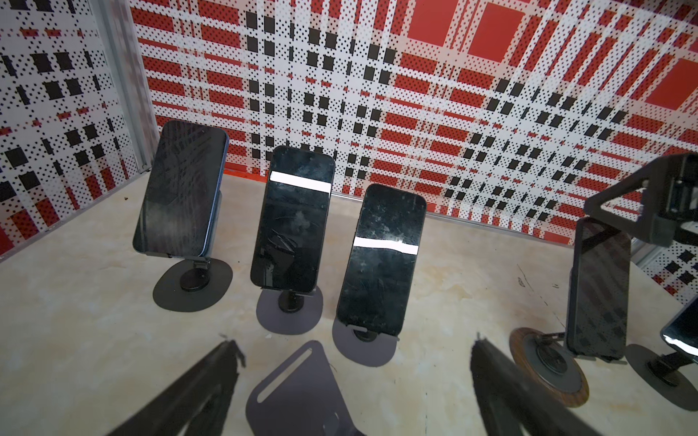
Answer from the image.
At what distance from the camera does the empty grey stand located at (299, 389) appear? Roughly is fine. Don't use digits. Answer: sixteen centimetres
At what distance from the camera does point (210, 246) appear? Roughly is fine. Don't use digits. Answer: twenty-eight centimetres
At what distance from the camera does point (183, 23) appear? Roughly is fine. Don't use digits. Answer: forty-three centimetres
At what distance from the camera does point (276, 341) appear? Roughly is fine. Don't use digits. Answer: twenty-eight centimetres
